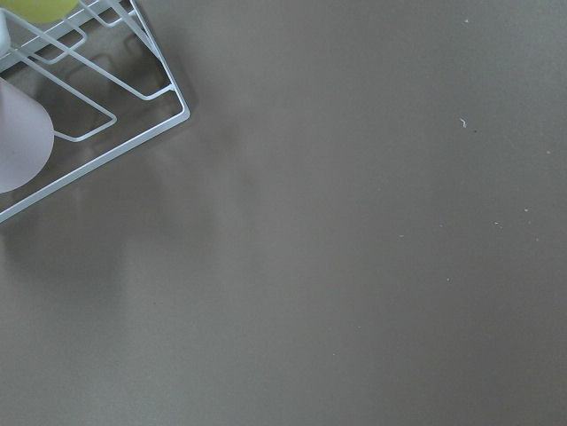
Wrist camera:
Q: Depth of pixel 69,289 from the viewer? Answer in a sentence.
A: As far as I can tell, pixel 69,289 is 14.1 inches from the camera.
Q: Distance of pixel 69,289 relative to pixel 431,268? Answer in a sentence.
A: A string stretched from pixel 431,268 to pixel 69,289 would measure 12.1 inches.
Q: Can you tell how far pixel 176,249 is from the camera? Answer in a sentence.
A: The depth of pixel 176,249 is 13.9 inches.
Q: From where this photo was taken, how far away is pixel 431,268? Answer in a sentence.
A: In this image, the depth of pixel 431,268 is roughly 13.0 inches.
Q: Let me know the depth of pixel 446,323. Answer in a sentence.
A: The depth of pixel 446,323 is 12.8 inches.
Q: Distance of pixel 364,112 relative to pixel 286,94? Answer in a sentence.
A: The estimated distance from pixel 364,112 to pixel 286,94 is 2.7 inches.
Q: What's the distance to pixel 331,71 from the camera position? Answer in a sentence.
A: The camera sees pixel 331,71 at a depth of 13.8 inches.
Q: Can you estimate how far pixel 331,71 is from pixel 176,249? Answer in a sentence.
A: The distance from pixel 176,249 to pixel 331,71 is 7.9 inches.
